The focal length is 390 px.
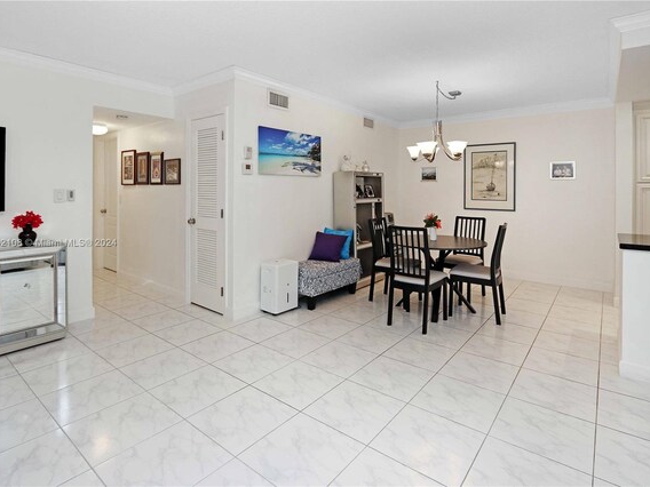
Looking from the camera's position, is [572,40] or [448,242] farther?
[448,242]

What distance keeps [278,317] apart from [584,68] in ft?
12.9

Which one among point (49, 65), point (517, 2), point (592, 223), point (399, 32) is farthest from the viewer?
point (592, 223)

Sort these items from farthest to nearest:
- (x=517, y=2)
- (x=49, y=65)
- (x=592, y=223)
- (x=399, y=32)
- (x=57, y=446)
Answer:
(x=592, y=223)
(x=49, y=65)
(x=399, y=32)
(x=517, y=2)
(x=57, y=446)

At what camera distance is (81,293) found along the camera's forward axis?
3963 mm

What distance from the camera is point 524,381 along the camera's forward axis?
263 cm

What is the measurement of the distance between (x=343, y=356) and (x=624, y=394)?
6.21ft

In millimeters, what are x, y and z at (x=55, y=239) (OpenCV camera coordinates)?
(-2551, -37, 3734)

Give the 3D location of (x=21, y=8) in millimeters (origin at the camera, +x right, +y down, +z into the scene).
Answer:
(-2052, -1590, 2671)

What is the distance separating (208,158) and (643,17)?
3834 mm

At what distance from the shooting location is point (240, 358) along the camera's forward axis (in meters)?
3.05

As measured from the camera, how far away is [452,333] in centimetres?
355

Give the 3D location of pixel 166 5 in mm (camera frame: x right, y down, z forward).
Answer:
(-1041, -1570, 2570)

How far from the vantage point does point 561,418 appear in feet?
7.13

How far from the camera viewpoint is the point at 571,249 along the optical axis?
17.1ft

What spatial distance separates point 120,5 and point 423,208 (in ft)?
16.5

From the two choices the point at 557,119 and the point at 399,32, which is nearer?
the point at 399,32

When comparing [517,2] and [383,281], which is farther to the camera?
[383,281]

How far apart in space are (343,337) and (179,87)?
3.34 metres

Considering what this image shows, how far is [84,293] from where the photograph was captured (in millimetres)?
3978

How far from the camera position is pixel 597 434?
2.02 metres

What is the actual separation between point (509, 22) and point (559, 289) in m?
3.69

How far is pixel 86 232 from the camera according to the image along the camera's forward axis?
13.0 feet
